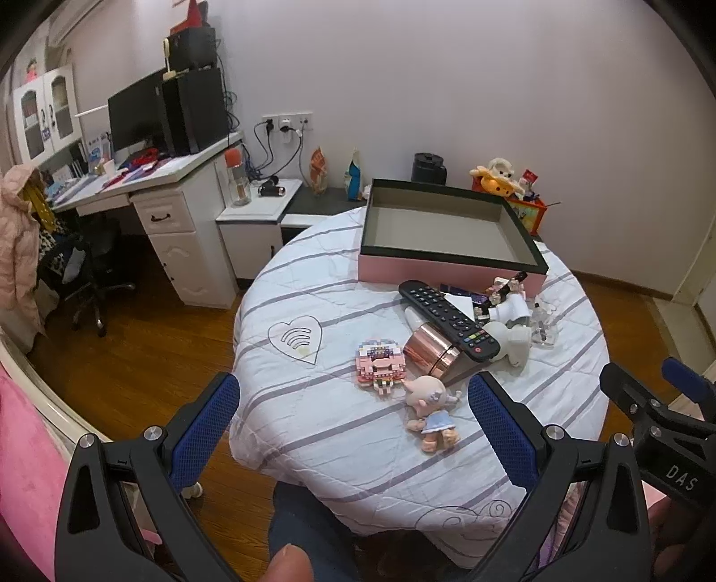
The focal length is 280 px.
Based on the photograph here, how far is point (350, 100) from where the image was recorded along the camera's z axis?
3.249ft

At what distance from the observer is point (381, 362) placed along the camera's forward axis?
0.270 m

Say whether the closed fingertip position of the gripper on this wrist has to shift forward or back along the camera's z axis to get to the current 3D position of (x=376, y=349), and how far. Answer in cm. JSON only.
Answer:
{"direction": "forward", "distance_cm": 15.4}

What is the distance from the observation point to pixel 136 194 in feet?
2.618

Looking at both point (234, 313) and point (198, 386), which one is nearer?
point (198, 386)

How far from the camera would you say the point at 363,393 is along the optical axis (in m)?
0.269

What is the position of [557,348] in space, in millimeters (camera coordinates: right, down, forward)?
(284, 74, 296)

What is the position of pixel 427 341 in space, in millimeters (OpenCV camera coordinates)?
(78, 49, 273)

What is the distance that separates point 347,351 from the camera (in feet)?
0.998

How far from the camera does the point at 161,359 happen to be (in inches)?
41.89

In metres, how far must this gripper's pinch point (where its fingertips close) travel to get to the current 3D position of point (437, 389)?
0.135

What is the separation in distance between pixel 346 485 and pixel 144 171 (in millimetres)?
1258

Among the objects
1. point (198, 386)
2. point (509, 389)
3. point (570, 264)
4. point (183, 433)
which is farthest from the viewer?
point (570, 264)

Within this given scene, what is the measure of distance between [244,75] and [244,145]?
0.371 meters

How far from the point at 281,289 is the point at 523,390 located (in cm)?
33.4

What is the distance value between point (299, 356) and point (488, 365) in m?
0.220

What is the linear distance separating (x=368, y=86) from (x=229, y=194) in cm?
77.1

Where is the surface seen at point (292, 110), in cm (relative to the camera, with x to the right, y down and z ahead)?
(-26.9, -84.3, 104.2)

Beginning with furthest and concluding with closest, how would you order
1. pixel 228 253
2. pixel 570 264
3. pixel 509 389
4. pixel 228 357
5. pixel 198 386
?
pixel 570 264, pixel 228 253, pixel 228 357, pixel 198 386, pixel 509 389

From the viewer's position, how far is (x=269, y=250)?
1.152 metres

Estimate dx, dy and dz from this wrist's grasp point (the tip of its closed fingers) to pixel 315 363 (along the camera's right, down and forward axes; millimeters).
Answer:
(-39, 41, 163)

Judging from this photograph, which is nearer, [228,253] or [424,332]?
[424,332]

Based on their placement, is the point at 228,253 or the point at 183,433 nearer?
the point at 183,433

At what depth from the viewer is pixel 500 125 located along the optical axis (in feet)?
3.104

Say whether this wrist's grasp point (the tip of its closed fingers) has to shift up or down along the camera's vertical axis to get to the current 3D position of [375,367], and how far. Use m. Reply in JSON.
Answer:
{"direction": "down", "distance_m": 0.039}

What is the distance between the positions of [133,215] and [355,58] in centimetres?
187.3

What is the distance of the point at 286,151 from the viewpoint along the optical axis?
3.871ft
